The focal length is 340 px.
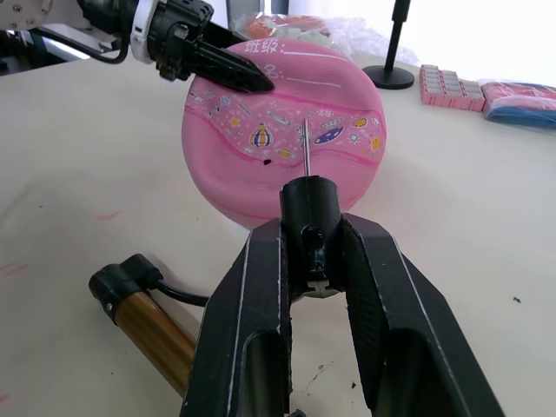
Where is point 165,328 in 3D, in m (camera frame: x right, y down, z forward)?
(-0.072, 0.079, 0.216)

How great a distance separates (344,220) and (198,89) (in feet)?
0.762

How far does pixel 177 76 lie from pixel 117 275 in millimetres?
169

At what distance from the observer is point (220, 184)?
249 mm

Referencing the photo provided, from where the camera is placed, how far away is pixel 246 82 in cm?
27.8

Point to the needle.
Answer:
[307, 156]

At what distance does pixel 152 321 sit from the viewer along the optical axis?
8.63 inches

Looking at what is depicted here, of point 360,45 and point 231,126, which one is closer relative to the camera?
point 231,126

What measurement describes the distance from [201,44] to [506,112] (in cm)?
44.0

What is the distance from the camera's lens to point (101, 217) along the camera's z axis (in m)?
0.325

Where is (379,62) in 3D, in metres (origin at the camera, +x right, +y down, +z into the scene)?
(0.203, -0.283, 0.675)

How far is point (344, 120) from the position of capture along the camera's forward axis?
0.855 feet

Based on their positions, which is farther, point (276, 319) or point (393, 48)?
point (393, 48)

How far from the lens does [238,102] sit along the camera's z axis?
0.285 metres

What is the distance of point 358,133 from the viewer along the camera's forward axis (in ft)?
0.801

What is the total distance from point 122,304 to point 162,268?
0.054m

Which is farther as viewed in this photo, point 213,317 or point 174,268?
point 174,268

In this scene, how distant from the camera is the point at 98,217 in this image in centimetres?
32.5
